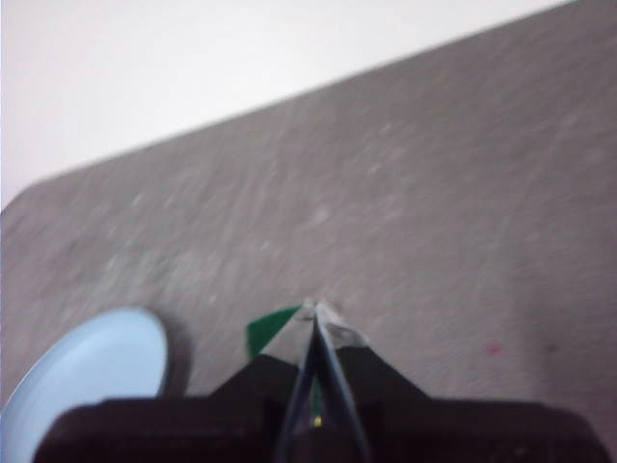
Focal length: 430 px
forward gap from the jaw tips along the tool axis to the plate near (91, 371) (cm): 26.1
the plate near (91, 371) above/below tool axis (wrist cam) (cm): 23.4 down
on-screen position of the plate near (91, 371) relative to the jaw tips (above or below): below
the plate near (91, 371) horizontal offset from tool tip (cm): 23.7 left
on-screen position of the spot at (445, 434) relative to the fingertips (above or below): below
